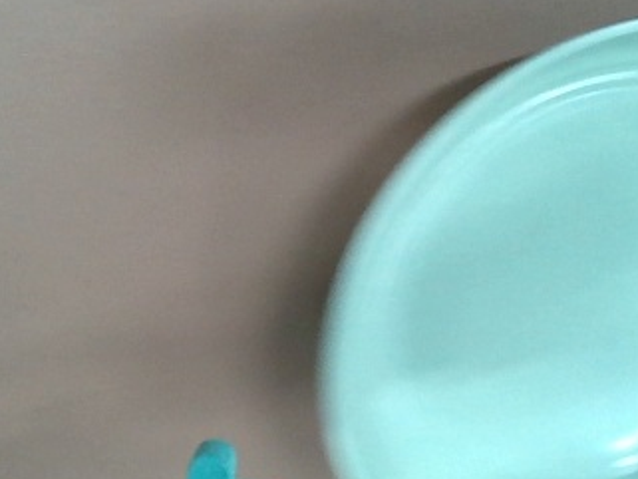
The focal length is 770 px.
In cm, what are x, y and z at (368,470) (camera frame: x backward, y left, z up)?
(-24.2, -1.6, -7.3)

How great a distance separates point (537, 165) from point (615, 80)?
3.2cm

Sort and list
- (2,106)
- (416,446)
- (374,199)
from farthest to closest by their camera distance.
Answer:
1. (416,446)
2. (374,199)
3. (2,106)

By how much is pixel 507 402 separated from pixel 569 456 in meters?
0.035

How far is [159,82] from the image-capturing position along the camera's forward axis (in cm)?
21.4

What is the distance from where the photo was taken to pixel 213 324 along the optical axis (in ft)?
0.785

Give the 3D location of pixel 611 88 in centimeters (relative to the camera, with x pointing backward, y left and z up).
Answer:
(-22.8, -8.5, 4.4)

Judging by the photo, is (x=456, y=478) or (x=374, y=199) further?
(x=456, y=478)

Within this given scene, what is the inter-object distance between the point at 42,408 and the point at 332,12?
15.0cm

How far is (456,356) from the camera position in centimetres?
25.1

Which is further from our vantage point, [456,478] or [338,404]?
[456,478]

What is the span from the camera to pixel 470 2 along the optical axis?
0.221 metres

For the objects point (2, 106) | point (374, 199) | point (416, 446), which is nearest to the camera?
point (2, 106)

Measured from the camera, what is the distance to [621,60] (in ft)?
0.724

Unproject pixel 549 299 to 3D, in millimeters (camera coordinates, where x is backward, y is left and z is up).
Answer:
(-251, -75, -20)

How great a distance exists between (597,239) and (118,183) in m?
0.150

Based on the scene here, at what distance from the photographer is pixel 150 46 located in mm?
211

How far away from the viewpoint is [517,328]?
0.252 m

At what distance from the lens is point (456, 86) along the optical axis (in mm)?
228

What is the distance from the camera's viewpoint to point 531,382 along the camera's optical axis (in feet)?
0.853

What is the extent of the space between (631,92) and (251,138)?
0.113 m

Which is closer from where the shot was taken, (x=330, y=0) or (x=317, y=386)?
(x=330, y=0)

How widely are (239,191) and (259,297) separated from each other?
1.35 inches
